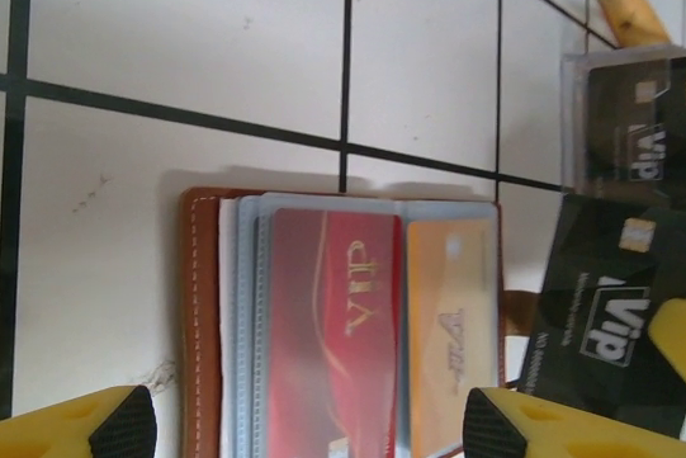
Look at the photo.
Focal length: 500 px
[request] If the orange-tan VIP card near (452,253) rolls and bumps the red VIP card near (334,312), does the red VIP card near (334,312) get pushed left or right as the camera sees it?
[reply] left
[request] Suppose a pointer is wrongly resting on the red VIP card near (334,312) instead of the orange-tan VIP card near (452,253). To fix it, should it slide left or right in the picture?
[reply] right
